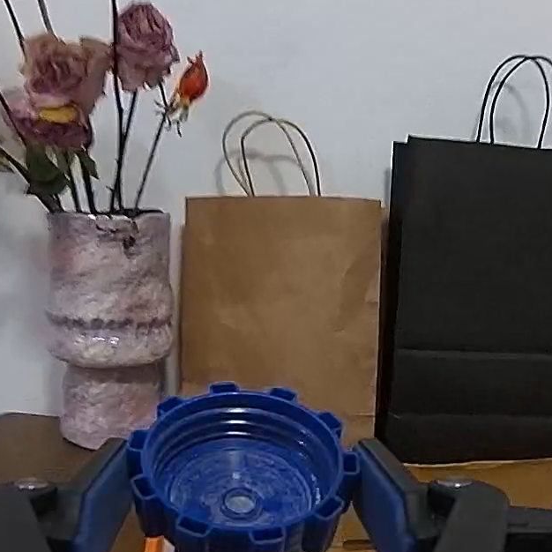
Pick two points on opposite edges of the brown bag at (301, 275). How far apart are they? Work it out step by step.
Actual size ≈ 20.5 cm
Opposite edges: (181, 272), (379, 278)
Size in pixels = sqrt((379 - 181)^2 + (278 - 272)^2) = 198 px
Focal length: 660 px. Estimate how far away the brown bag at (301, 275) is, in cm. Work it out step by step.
Distance from the camera = focal length * actual size / size in pixels = 660 * 20.5 / 198 = 68.3 cm
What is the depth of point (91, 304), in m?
0.61
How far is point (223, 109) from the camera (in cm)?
70.0
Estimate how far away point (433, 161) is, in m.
0.59
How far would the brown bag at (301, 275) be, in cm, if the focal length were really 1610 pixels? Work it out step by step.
Distance from the camera = focal length * actual size / size in pixels = 1610 * 20.5 / 198 = 166.7 cm
